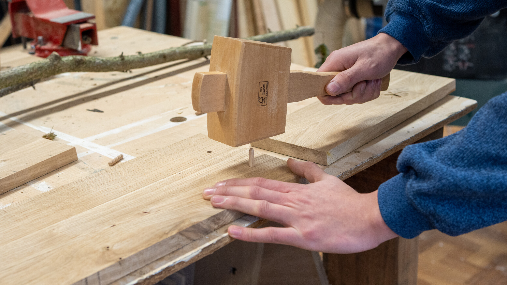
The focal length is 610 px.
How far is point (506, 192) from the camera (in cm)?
74.4
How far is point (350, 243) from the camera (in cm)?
81.9
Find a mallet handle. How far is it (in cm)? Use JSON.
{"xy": [315, 84], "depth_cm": 97.7}
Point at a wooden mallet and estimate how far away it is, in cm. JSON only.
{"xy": [252, 90], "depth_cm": 84.8}
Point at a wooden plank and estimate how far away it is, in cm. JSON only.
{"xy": [355, 119], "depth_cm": 109.8}
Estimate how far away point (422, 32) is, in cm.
108.4
